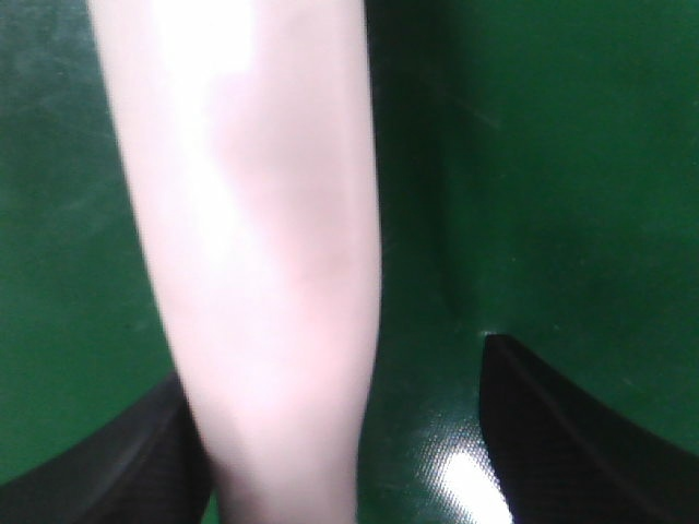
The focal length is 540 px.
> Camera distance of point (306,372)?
Along the camera's viewing axis, point (306,372) is 9.0 centimetres out.
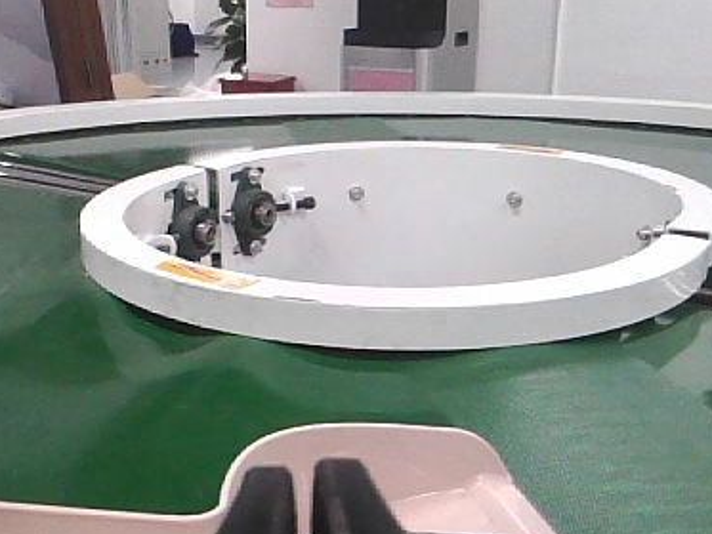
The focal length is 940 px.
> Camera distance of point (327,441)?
Along the camera's viewing axis, point (327,441) is 43.2 centimetres out.
